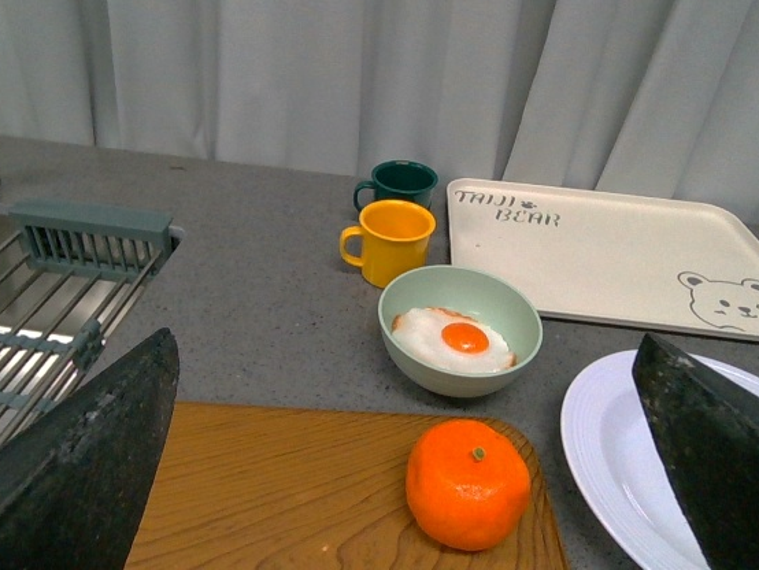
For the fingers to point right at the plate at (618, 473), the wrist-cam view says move down.
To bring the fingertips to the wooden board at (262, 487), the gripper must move 2.7 in to the left, 9.8 in down and 6.1 in forward.
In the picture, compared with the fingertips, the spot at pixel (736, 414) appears lower.
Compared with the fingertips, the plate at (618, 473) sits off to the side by 7.0 in to the right.
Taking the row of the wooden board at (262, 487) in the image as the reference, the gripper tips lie above it.
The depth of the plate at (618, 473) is 15.0 in.
